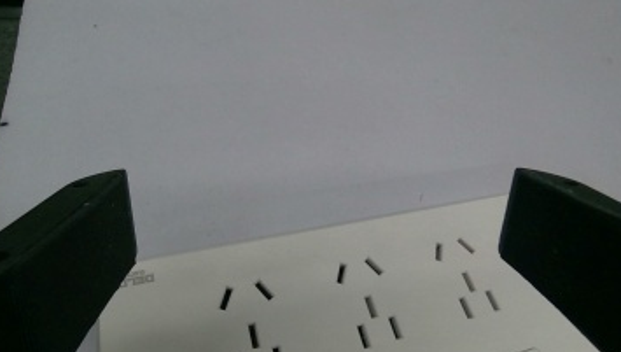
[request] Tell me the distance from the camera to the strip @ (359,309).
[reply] 14 cm.
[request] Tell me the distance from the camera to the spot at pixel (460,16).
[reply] 31 cm.
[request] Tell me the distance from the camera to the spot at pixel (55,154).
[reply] 18 cm.
